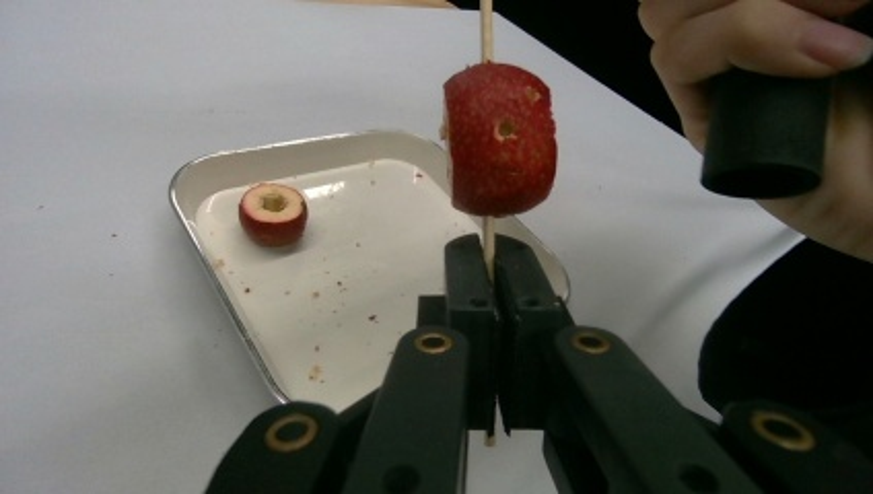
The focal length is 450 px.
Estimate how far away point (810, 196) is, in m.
0.118
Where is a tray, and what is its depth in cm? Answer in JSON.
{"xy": [208, 173], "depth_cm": 21.0}
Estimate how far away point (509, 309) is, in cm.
8.1
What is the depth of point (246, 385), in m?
0.158
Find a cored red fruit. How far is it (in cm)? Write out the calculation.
Pixel: (499, 138)
Endpoints: (493, 65), (506, 213)
Size in pixels = sqrt((506 - 493)^2 + (213 - 65)^2) = 149 px
True size ≈ 2.8 cm
Depth = focal length * true size / size in pixels = 450 * 2.8 / 149 = 8.5 cm
